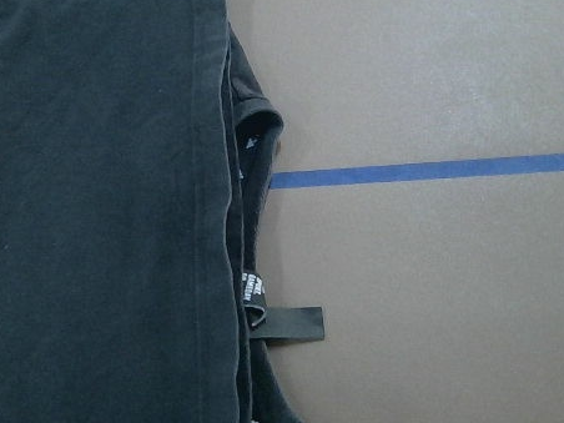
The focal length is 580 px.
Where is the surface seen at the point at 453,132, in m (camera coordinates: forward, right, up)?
(0.320, 0.093, 0.042)

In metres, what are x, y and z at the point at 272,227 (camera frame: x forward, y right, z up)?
(0.312, -0.005, -0.009)

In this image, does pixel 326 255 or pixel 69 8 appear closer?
pixel 326 255

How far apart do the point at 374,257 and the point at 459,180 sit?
0.061 m

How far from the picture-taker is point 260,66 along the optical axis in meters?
0.357

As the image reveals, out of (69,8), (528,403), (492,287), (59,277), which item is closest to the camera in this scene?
(528,403)

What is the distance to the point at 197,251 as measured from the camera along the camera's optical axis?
0.302m

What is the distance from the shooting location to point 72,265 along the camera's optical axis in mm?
311

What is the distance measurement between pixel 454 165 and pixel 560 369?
11.2 centimetres

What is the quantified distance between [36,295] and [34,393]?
0.053 metres

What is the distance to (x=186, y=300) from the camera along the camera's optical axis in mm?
293

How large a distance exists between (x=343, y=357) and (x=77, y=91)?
9.01 inches

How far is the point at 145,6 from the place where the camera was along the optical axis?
379 mm

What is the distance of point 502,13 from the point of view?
347mm

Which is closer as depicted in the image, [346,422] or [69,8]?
[346,422]

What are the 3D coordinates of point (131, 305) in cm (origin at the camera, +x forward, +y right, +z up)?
(29.6, -7.8, -4.9)

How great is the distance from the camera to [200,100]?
1.094 feet

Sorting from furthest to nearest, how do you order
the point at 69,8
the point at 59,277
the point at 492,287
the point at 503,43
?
the point at 69,8, the point at 503,43, the point at 59,277, the point at 492,287

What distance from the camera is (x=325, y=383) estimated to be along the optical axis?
27.5 cm

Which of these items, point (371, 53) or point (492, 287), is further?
point (371, 53)

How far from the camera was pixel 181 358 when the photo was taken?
0.280m

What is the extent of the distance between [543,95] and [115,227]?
9.61 inches

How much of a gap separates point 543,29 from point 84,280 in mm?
293
